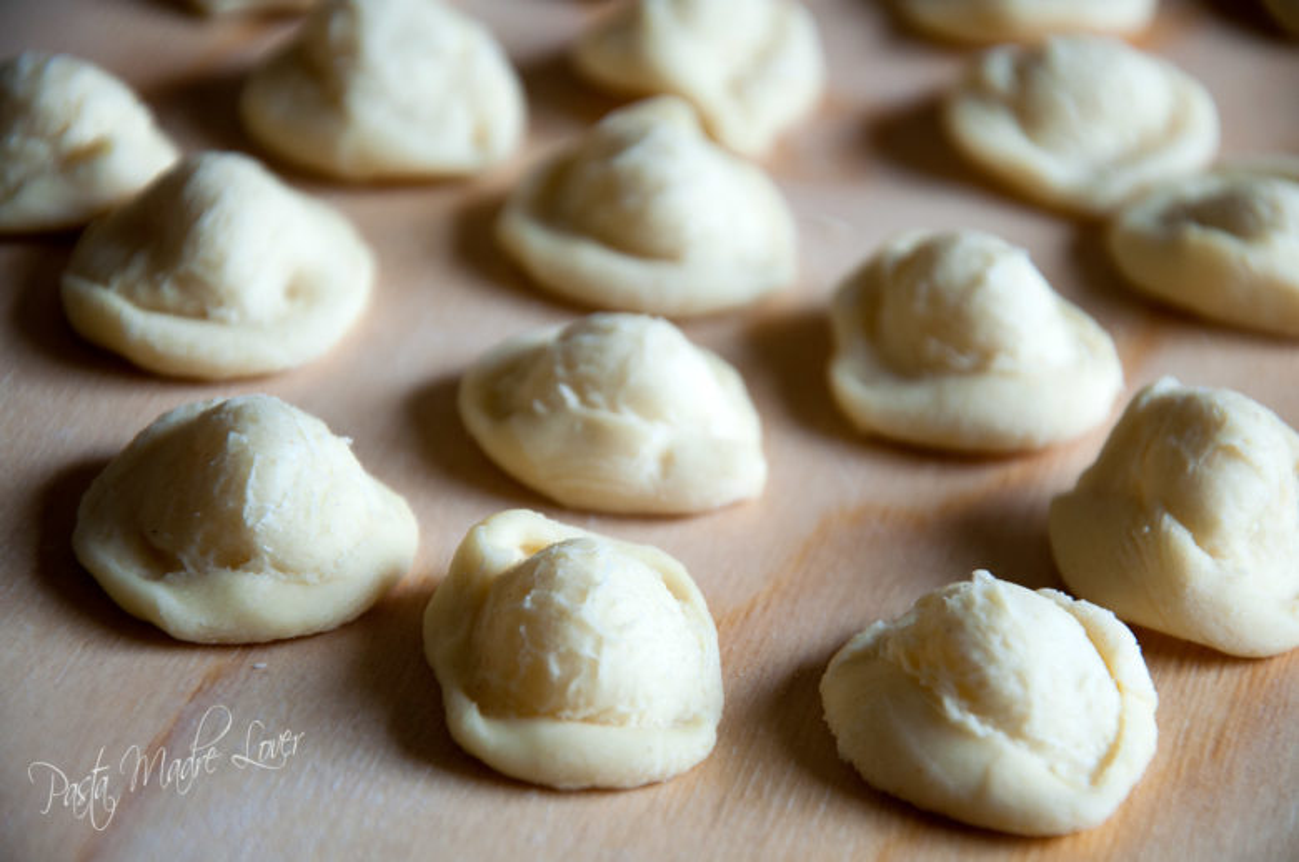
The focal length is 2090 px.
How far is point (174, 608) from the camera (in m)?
0.122
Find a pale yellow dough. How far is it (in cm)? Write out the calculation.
Position in the image: (242, 525)
Edge pixels: (79, 515), (415, 535)
Span in pixels = sqrt((415 - 79)**2 + (535 - 515)**2) = 337 px
Real span ~ 2.0 cm
Distance from the camera = focal length * real span / span in pixels = 2090 * 2.0 / 337 = 12.4 cm
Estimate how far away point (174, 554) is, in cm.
12.3
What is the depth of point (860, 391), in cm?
14.0
